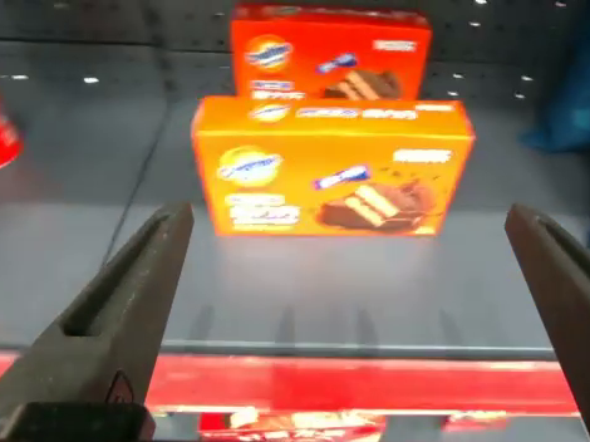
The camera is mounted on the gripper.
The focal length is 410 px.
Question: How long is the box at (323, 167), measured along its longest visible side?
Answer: 0.176 meters

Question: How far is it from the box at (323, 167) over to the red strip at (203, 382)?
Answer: 0.160 meters

